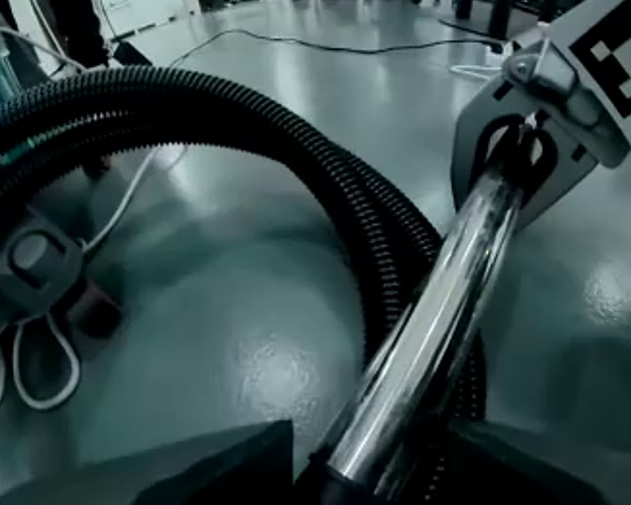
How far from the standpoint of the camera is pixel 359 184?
16.2 centimetres

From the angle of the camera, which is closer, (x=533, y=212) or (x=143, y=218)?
(x=533, y=212)

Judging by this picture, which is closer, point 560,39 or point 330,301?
point 560,39

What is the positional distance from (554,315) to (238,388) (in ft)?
0.895

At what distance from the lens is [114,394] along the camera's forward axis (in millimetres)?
211

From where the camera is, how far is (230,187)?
1.192ft

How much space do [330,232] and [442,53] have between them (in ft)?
2.547

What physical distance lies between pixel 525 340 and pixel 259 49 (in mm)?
1038

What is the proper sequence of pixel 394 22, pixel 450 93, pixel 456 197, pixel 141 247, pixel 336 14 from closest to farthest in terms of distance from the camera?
pixel 456 197 < pixel 141 247 < pixel 450 93 < pixel 394 22 < pixel 336 14

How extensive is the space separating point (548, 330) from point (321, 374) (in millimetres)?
195

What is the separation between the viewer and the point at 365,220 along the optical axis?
0.510 ft

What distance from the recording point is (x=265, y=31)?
106.5 cm

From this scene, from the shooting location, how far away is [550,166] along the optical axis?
0.569 feet

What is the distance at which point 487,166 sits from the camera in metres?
0.201

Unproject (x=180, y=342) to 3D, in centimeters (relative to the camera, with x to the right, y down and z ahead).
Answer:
(-11.6, 7.3, 23.6)

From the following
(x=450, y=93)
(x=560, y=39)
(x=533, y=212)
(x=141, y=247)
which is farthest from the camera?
(x=450, y=93)

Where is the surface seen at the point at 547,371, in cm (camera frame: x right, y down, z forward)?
(17.9, 9.2, 17.3)

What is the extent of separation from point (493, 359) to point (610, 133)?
0.186m

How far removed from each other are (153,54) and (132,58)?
695 mm

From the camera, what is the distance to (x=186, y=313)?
0.832 feet

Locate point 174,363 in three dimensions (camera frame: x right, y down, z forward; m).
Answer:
(-0.117, 0.088, 0.224)

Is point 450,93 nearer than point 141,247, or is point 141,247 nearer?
point 141,247

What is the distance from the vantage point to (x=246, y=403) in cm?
19.7
